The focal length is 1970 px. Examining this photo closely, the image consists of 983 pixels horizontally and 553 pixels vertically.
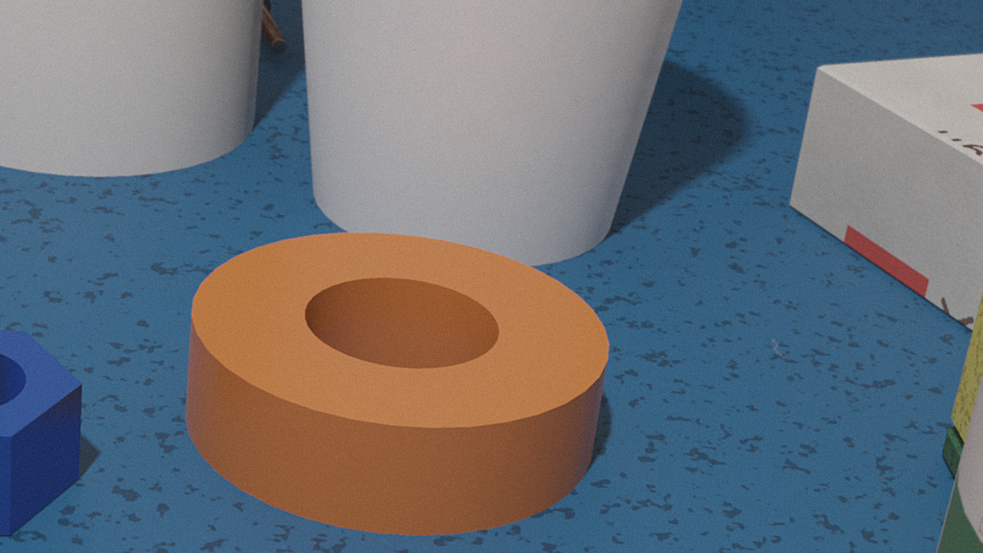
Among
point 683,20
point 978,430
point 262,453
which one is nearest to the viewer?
point 978,430

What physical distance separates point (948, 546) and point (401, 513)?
0.323 feet

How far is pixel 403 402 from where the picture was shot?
0.297 m

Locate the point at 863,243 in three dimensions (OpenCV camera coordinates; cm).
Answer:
(7.8, -0.7, 41.4)

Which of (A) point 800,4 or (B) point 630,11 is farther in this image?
(A) point 800,4

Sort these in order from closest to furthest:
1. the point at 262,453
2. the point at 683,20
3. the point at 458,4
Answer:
the point at 262,453
the point at 458,4
the point at 683,20

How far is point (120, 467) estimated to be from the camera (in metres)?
0.307

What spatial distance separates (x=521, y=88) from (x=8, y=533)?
0.435 feet

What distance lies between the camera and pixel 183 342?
0.346 m

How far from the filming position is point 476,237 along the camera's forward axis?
1.262ft

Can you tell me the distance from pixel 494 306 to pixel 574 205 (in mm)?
63

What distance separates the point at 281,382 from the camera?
29.8 centimetres

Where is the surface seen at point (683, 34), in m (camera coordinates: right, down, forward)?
(0.053, -0.066, 0.539)

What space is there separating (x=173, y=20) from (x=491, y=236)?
0.259 feet

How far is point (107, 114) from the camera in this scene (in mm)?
400

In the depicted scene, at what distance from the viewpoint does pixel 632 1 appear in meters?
0.367

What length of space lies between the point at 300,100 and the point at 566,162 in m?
0.100

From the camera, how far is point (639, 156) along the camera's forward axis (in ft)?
1.486

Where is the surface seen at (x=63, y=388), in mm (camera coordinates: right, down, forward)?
(-64, 17, 293)

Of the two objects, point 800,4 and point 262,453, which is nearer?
point 262,453

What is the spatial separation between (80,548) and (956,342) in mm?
182

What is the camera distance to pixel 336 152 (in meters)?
0.389

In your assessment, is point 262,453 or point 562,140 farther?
point 562,140
